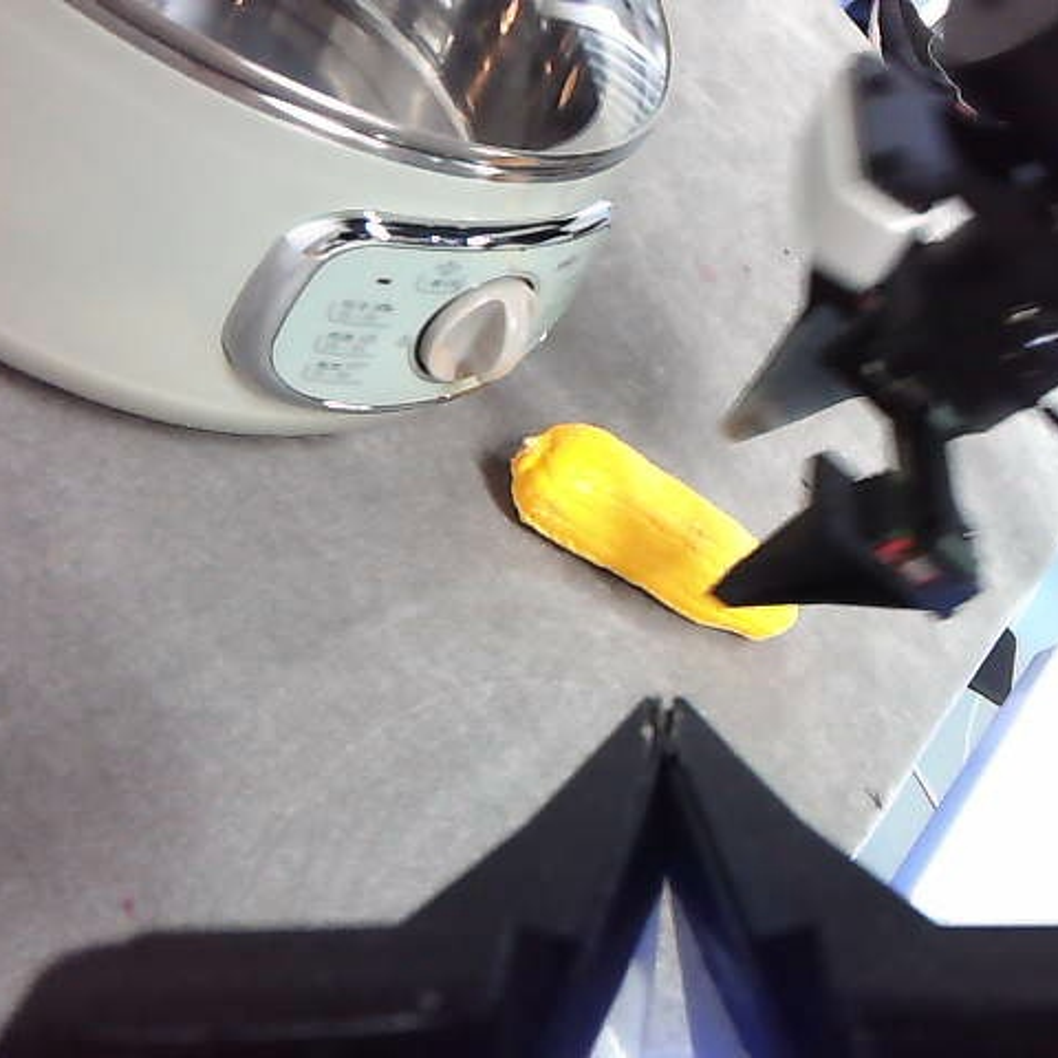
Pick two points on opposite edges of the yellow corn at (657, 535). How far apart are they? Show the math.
True span ≈ 13.3 cm
Opposite edges: (521, 450), (794, 620)
Span in pixels = √((794 - 521)² + (620 - 450)²) = 322 px
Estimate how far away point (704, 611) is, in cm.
39.5
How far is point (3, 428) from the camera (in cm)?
28.9
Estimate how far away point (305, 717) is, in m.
0.30
